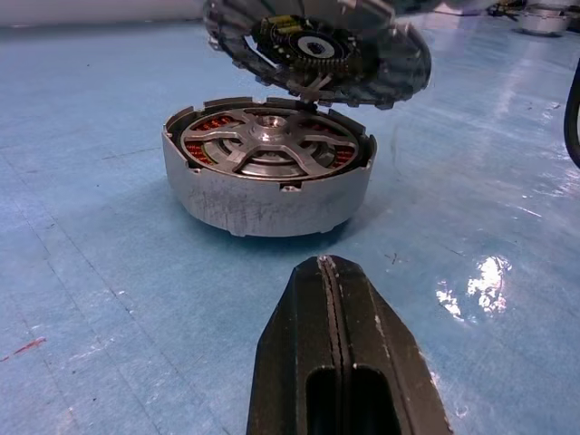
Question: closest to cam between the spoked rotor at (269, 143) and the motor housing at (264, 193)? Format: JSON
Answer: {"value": "motor housing"}

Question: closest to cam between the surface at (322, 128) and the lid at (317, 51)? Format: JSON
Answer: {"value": "lid at (317, 51)"}

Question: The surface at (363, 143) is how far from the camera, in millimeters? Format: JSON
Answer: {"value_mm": 161}

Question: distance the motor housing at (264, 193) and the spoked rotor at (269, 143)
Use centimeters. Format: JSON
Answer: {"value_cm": 3.0}

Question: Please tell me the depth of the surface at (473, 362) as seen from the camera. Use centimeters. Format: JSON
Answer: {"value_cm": 11.1}

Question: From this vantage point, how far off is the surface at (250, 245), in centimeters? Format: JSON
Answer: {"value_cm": 14.7}

